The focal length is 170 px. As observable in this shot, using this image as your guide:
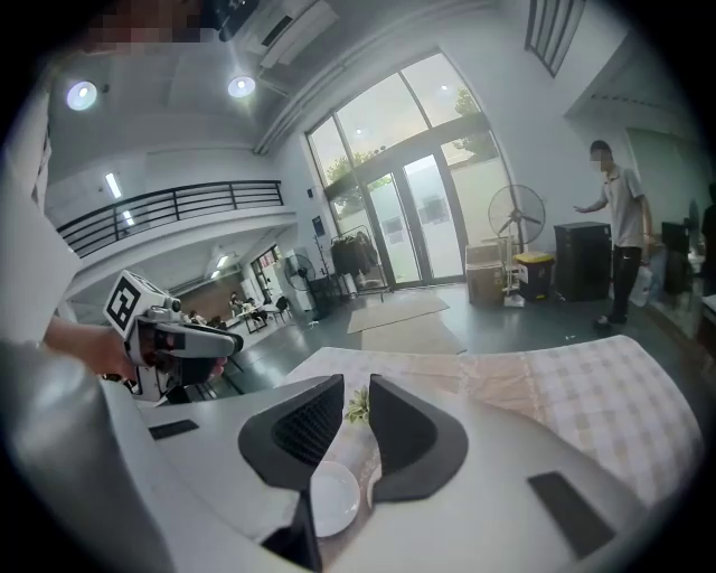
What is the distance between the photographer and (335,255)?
11.069 feet

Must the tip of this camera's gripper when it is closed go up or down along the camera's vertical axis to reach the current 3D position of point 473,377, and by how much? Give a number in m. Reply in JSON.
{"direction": "down", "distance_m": 0.174}

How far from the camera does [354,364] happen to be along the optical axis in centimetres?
57.6

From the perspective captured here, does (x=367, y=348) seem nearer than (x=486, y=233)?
Yes

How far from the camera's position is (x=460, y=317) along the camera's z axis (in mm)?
1900

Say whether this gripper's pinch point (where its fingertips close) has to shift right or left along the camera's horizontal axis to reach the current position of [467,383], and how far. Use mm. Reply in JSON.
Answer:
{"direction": "right", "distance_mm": 275}

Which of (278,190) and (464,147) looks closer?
(464,147)

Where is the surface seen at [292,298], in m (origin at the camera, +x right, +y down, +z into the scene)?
(-1.854, 0.237, 4.343)

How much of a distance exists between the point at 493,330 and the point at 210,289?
7566mm

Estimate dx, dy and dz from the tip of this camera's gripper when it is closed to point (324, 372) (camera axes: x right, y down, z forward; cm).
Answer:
(-12.6, 25.3, 47.0)

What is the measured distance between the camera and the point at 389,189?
112.79 inches

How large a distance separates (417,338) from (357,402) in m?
1.642

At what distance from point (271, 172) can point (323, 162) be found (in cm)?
153.9

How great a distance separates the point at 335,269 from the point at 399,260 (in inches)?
53.87

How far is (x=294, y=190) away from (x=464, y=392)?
4626 millimetres

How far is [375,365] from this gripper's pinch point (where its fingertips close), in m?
0.481

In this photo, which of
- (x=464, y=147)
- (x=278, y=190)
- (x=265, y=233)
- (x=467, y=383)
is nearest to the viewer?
(x=467, y=383)

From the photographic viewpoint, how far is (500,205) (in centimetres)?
169.1

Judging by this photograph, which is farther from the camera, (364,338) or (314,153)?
(314,153)

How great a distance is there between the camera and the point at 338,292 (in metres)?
3.947

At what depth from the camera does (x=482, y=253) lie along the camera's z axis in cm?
208.3

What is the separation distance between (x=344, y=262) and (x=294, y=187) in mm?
2350

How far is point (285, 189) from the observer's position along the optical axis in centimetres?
372.5

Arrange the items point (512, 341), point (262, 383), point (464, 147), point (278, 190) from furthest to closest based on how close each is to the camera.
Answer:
point (278, 190)
point (464, 147)
point (262, 383)
point (512, 341)

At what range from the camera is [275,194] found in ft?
12.094

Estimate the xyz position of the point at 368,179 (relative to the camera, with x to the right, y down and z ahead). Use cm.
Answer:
(15.3, -217.4, 295.3)

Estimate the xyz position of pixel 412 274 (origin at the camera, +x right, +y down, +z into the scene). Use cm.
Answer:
(104.6, -30.1, 330.9)
